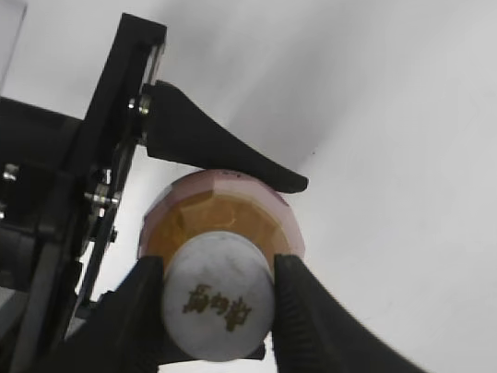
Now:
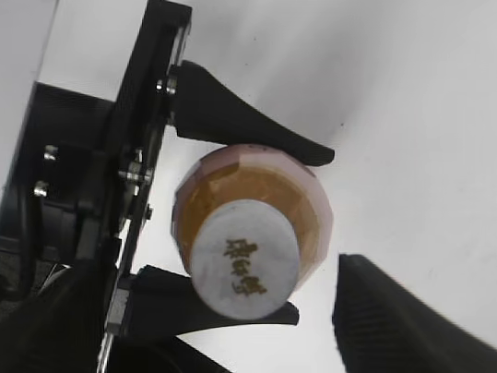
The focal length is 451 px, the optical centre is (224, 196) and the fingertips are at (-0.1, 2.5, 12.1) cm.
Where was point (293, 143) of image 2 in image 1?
[268, 170]
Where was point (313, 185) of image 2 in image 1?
[286, 215]
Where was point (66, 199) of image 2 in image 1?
[26, 223]
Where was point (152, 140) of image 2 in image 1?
[122, 161]
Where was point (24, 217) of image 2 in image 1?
out of view
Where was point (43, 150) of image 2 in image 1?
[3, 169]
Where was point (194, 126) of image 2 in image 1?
[166, 148]
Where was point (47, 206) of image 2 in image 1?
[4, 229]
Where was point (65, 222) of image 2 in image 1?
[23, 246]
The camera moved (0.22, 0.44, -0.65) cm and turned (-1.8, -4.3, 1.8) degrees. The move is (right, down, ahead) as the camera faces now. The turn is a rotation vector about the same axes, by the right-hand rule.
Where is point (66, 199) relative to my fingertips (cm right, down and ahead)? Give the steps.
Match in image 1: (26, 223)
Lens distortion: small
Without the rotation = (26, 223) rotated by (1.8, 4.3, -1.8) degrees = (66, 214)
Disparity in y = 214 - 199 = 15 px
Pixels from centre = 214 - 196 = 18 px
Depth = (focal length * move down - pixels from centre * move ahead) / disparity = (451 * 0.44 - 18 * (-0.65)) / 15 = (198.44 - (-11.7)) / 15 = 210.14 / 15 = 14.0 cm
Right of the camera = (x - centre x) * depth / focal length = (66 - 224) * 14.0 / 451 = -4.9 cm
Down from the camera = (y - centre y) * depth / focal length = (199 - 196) * 14.0 / 451 = 0.1 cm
From the fingertips = (right, down, depth) - fingertips = (-4.9, 0.1, 14.0) - (-0.1, 2.5, 12.1) = (-4.8, -2.4, 1.9) cm
Between the fingers? no
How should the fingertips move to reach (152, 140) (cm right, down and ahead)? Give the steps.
Match in image 1: (122, 161)
Lens distortion: small, but the shift is too small to rely on once the turn is undone
Depth by eye ≈ 18.3 cm
Right of the camera = (x - centre x) * depth / focal length = (152 - 224) * 18.3 / 451 = -2.9 cm
Down from the camera = (y - centre y) * depth / focal length = (140 - 196) * 18.3 / 451 = -2.3 cm
From the fingertips = (right, down, depth) - fingertips = (-2.9, -2.3, 18.3) - (-0.1, 2.5, 12.1) = (-2.8, -4.8, 6.2) cm
Between the fingers? no
